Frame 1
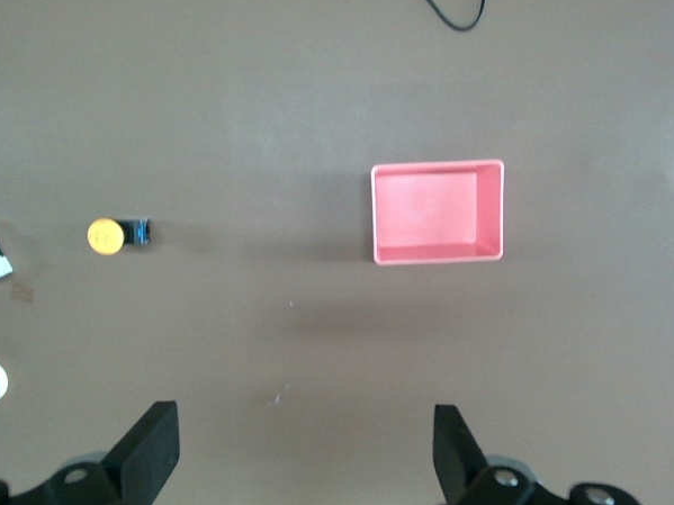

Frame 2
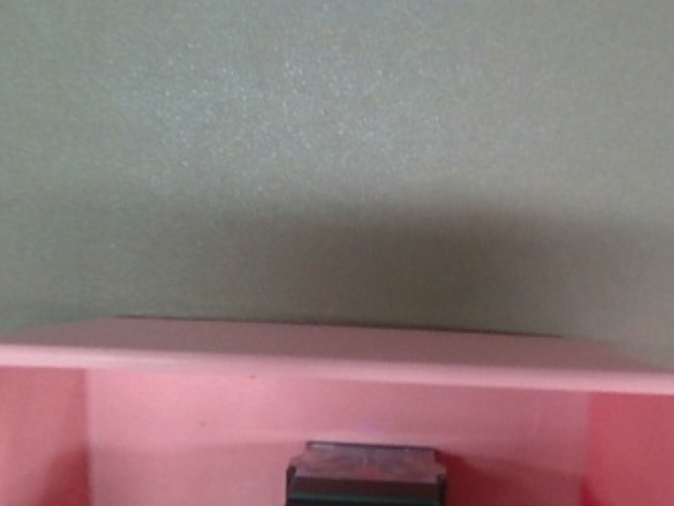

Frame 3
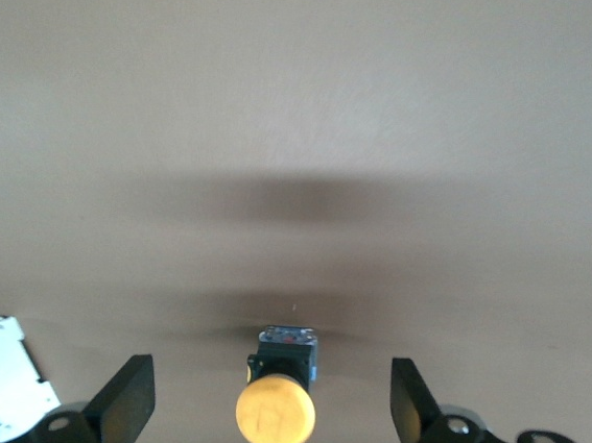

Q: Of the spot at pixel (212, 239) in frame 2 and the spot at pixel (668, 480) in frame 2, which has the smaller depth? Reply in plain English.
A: The spot at pixel (668, 480) in frame 2 is closest.
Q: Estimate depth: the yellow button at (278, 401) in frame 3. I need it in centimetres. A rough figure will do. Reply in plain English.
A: 19 centimeters.
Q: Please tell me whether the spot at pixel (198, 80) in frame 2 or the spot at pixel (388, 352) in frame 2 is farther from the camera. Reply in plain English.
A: The spot at pixel (198, 80) in frame 2 lies farther out.
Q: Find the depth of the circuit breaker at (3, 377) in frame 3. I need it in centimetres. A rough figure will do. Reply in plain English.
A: Roughly 26 centimeters.
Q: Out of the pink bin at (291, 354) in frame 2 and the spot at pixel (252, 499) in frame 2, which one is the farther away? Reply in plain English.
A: My answer is the spot at pixel (252, 499) in frame 2.
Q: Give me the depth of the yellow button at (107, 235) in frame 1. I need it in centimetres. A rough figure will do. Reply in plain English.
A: The camera is 47 centimeters from the yellow button at (107, 235) in frame 1.
